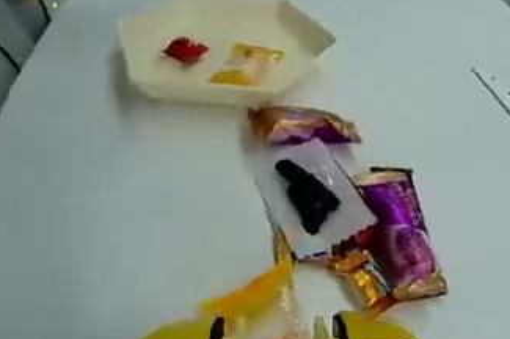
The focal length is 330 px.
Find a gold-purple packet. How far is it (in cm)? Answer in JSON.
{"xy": [305, 126], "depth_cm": 24.0}
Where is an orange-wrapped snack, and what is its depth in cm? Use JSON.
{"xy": [244, 65], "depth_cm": 26.3}
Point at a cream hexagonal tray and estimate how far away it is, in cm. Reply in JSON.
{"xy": [302, 36], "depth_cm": 33.7}
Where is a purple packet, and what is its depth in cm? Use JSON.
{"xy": [400, 244], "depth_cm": 17.8}
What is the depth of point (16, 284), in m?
0.151
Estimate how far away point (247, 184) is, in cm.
22.5
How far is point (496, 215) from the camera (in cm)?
23.6
